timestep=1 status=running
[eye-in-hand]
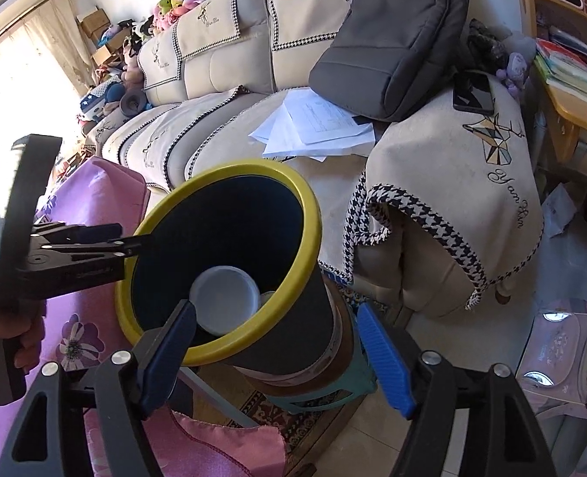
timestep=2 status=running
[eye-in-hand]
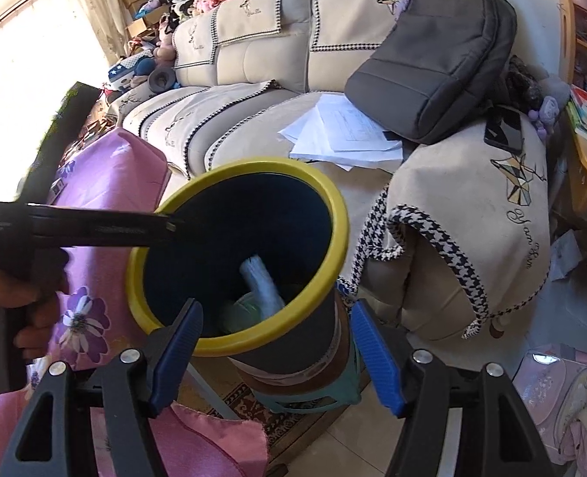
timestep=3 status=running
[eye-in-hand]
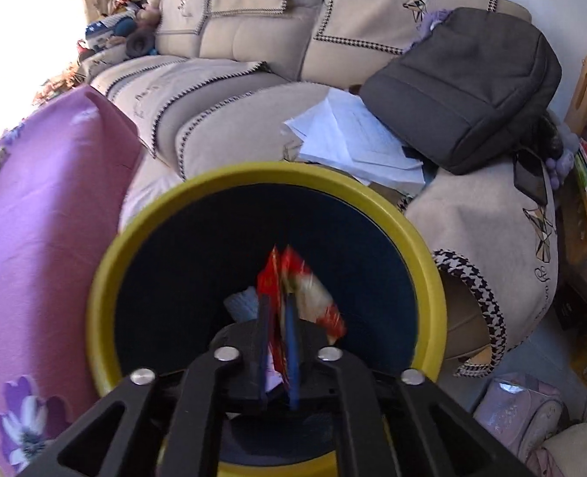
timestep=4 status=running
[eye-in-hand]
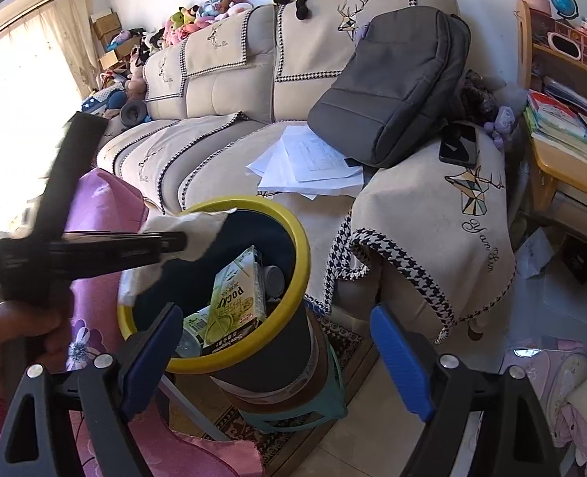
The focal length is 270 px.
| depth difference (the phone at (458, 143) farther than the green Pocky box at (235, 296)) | 4.5 in |
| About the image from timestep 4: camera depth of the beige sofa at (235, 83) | 44.2 in |
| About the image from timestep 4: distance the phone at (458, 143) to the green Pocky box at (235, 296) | 18.6 in |
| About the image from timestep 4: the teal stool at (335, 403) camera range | 22.1 in |
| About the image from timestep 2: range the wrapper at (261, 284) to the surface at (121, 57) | 115.6 in |
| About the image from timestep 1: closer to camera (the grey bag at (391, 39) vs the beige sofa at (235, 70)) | the grey bag |
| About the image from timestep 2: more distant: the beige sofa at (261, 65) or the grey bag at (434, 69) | the beige sofa |
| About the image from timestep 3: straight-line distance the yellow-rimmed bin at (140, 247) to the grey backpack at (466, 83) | 20.9 in |
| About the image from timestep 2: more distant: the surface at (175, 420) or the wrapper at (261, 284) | the wrapper at (261, 284) |
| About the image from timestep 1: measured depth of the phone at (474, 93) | 13.2 in |
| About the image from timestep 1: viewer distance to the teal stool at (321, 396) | 18.7 in |
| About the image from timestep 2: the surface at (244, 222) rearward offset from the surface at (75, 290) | 6.9 in |
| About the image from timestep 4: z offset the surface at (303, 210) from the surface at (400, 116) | 7.4 in |
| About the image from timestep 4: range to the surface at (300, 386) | 17.6 in |
